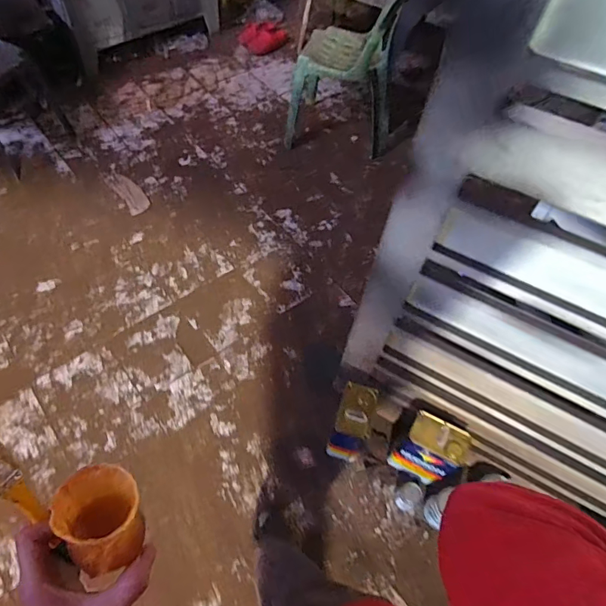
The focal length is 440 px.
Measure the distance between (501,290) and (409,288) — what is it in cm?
21.0

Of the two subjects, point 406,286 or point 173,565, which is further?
point 173,565

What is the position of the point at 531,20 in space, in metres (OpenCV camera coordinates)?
(0.289, -0.355, 0.621)

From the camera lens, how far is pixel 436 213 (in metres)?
0.881

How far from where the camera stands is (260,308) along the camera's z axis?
5.998 feet

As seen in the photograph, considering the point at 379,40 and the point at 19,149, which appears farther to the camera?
the point at 19,149

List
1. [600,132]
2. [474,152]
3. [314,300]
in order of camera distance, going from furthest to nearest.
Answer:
[314,300] > [474,152] > [600,132]

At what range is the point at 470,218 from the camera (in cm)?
86.0

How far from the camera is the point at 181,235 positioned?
202.5 centimetres

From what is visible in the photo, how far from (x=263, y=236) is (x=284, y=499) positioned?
1174 millimetres

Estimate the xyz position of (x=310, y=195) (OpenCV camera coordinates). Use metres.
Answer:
(0.031, -0.523, 2.262)

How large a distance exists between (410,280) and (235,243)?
3.779 ft

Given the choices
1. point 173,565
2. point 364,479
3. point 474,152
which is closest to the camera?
point 474,152

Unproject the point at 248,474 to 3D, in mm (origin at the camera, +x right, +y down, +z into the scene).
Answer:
(-187, 586, 1433)

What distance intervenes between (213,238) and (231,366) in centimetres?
67.2

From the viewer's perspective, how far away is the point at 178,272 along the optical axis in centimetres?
190.4

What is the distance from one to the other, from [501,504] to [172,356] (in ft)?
5.093

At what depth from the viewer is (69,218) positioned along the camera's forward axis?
206.3 centimetres

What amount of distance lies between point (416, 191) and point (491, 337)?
42.0cm

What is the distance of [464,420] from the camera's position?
4.394ft

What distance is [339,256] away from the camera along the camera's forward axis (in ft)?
6.832

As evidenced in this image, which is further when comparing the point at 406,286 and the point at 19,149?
the point at 19,149

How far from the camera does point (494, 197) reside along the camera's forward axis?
80.2 cm
